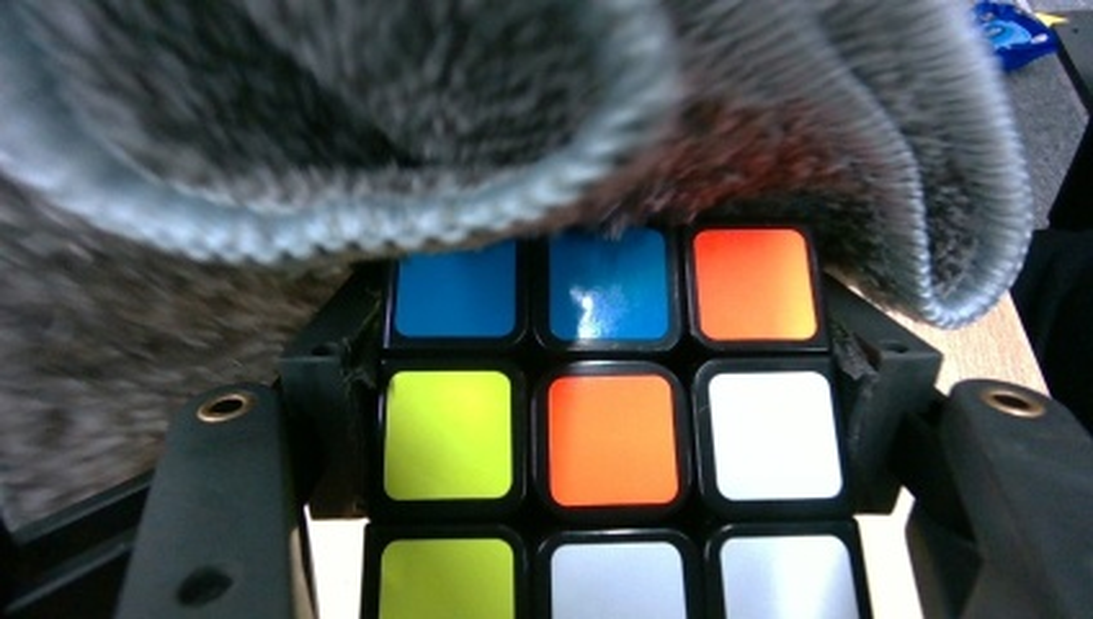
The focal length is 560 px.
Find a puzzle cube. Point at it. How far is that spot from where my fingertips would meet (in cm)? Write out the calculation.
Where the fingertips would meet: at (597, 341), depth ≈ 11.2 cm
Puzzle cube: at (607, 437), depth ≈ 7.7 cm
Forward = object depth − fingertip depth = 7.7 − 11.2 = -3.5 cm
Right of the fingertips ≈ -0.2 cm
Down from the fingertips ≈ 1.1 cm
Distance = √(forward² + right² + down²) = √((-3.5)² + (-0.2)² + 1.1²) = 3.7 cm
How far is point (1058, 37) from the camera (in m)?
1.174
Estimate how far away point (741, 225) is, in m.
0.085
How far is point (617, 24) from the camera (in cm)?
6.4
